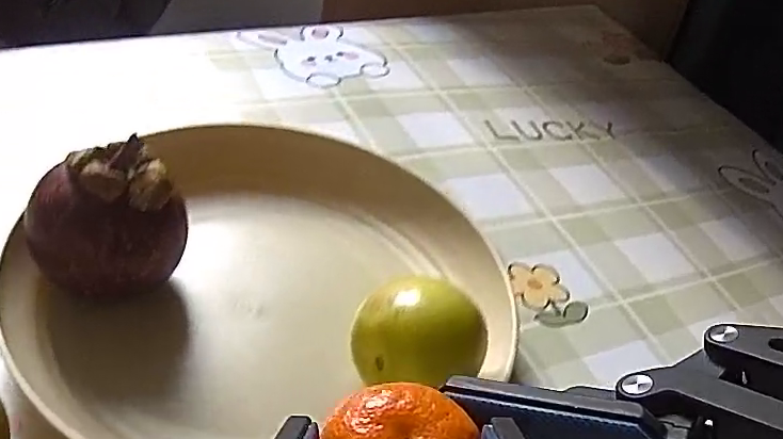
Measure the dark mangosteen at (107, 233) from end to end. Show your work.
Actual size ≈ 5.5 cm
Opposite edges: (85, 149), (125, 299)
Apparent size = √((125 - 85)² + (299 - 149)²) = 155 px
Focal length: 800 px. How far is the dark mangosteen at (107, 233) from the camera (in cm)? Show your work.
Depth = focal length · actual size / apparent size = 800 · 5.5 / 155 = 28.4 cm
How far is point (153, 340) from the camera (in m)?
0.283
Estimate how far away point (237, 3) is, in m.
1.364
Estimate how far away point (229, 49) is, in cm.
47.4
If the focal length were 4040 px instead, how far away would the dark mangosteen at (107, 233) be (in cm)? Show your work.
Depth = focal length · actual size / apparent size = 4040 · 5.5 / 155 = 143.4 cm
